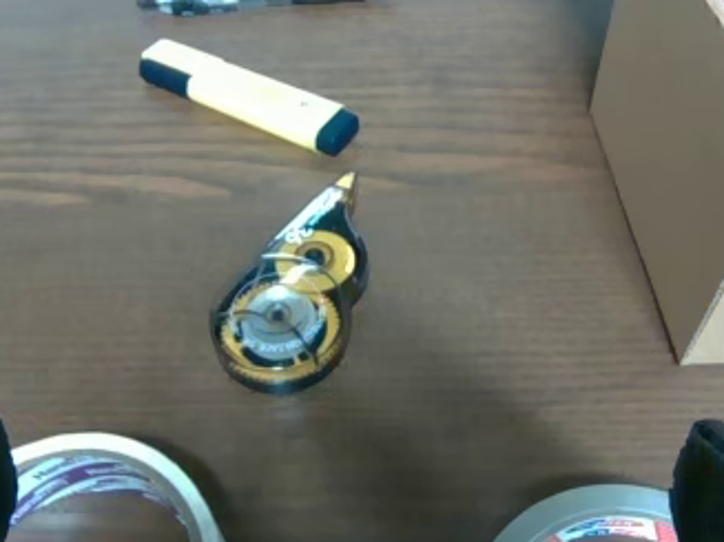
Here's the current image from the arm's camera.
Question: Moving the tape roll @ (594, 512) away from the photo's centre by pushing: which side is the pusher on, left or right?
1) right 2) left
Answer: 2) left

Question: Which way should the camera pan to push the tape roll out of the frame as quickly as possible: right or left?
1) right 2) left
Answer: 2) left

